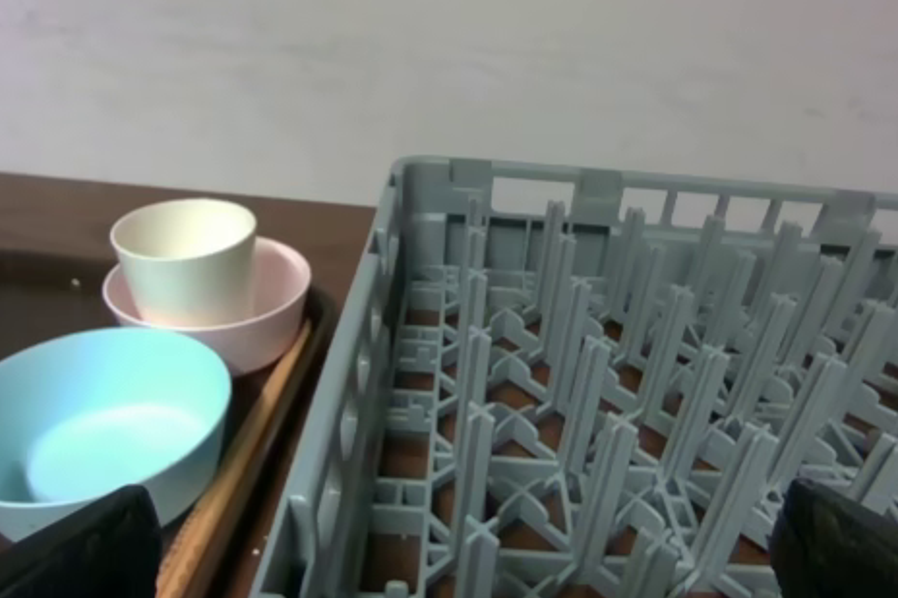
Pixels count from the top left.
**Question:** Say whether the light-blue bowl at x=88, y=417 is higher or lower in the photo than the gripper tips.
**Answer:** higher

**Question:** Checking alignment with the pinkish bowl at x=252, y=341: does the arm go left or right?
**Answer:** left

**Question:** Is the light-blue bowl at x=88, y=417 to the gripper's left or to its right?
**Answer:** left

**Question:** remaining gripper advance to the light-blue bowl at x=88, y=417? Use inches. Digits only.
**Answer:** 7.7

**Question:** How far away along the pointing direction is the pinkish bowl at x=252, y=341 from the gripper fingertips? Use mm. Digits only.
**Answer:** 241

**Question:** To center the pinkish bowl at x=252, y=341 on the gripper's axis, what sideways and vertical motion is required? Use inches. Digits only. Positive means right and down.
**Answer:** [-4.5, 3.6]

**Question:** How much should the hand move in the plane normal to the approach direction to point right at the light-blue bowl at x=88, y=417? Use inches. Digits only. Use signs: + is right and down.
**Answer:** [-7.5, 4.4]

